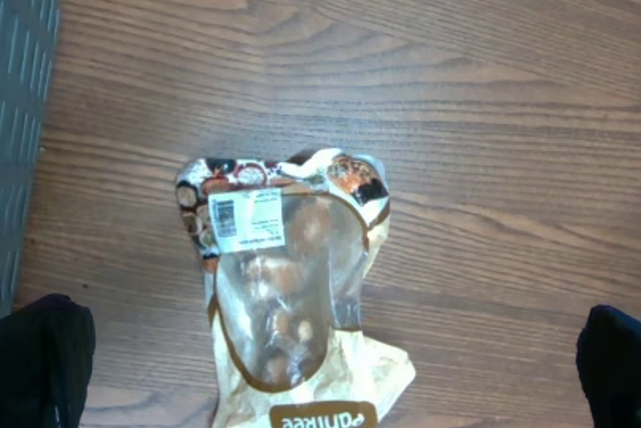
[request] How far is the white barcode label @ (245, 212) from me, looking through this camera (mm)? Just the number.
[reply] 341
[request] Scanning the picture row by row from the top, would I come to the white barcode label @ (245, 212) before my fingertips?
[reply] yes
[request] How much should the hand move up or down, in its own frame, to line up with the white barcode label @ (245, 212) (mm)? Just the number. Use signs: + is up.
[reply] -118
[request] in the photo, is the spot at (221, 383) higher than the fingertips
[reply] no
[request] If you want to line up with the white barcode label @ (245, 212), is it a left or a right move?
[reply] left
